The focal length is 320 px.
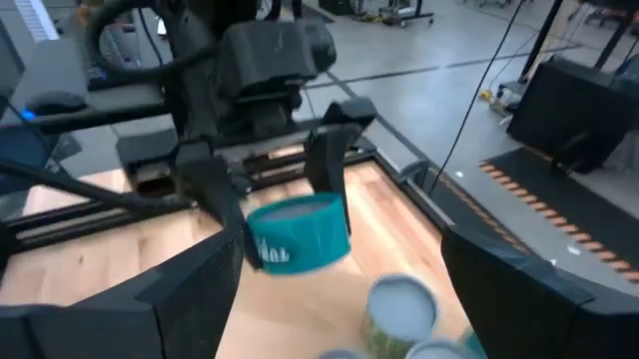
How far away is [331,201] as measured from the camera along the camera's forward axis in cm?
22.9

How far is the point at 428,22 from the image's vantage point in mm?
4797

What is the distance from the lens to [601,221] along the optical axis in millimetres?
1833

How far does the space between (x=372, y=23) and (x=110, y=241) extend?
16.069ft

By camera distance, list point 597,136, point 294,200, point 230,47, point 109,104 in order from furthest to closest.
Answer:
point 597,136, point 109,104, point 294,200, point 230,47

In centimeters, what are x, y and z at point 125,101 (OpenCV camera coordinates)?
(-49.9, -20.9, 83.7)

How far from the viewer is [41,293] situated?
49.8 centimetres

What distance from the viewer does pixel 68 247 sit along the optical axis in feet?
1.844

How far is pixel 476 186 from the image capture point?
6.688 ft

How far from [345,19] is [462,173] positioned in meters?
3.548

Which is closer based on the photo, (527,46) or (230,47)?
(230,47)

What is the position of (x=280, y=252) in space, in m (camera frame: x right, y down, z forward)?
(-0.022, 0.043, 0.195)

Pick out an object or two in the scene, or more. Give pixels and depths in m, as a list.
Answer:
- teal can (298,234): 0.192 m

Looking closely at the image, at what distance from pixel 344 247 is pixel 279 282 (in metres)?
0.184

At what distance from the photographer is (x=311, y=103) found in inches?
111.79

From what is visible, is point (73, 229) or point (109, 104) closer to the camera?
point (73, 229)

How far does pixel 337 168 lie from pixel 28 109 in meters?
0.881

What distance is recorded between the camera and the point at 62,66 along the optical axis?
0.952 meters
